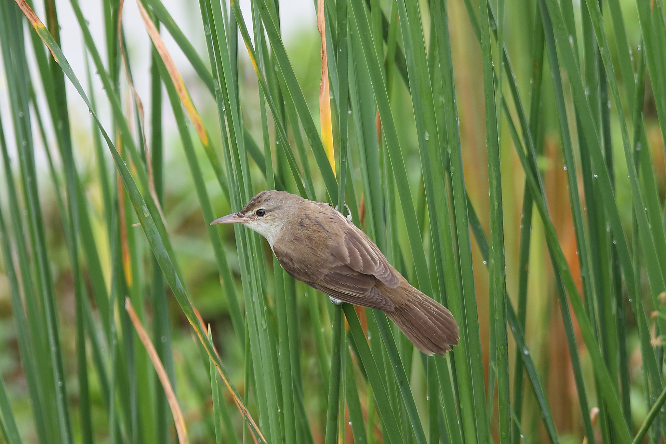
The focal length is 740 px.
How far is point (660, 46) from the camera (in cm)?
40.0
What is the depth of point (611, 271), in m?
0.451
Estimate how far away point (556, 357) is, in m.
0.675
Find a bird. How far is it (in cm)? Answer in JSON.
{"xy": [344, 264], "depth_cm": 47.5}
